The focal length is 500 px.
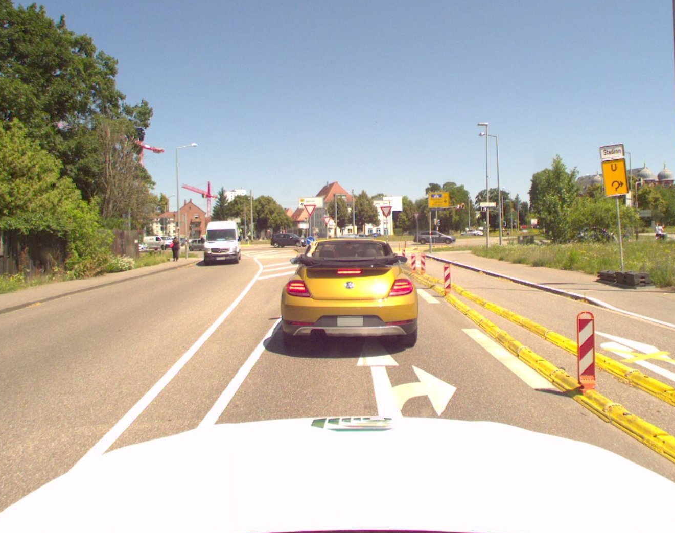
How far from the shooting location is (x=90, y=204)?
23.6 meters

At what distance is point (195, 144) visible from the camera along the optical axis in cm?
4613

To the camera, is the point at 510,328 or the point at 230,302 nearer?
the point at 510,328

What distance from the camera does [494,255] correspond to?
25057 millimetres

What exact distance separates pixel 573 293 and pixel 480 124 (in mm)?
22192

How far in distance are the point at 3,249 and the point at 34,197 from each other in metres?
6.02

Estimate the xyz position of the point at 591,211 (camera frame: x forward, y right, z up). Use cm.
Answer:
(3312, 1725, 373)

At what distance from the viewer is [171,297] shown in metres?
13.2

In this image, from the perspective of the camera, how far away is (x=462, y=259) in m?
25.1

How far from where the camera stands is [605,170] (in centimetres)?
1224

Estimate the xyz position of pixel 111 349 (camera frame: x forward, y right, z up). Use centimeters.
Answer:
(717, -319, -114)

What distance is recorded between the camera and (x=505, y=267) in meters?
19.0

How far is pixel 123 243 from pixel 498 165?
1215 inches

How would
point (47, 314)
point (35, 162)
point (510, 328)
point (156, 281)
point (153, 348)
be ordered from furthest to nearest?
point (35, 162)
point (156, 281)
point (47, 314)
point (510, 328)
point (153, 348)

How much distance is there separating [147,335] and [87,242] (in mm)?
14586

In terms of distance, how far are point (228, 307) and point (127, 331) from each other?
2.59 metres

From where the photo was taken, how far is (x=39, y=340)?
8.11 meters

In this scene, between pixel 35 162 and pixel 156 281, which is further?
pixel 35 162

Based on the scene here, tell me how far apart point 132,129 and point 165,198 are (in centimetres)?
1533

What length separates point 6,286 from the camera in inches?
588

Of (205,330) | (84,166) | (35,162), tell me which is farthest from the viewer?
(84,166)

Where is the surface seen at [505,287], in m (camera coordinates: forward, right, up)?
(13.48, 4.56, -0.53)

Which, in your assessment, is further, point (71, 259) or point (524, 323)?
point (71, 259)
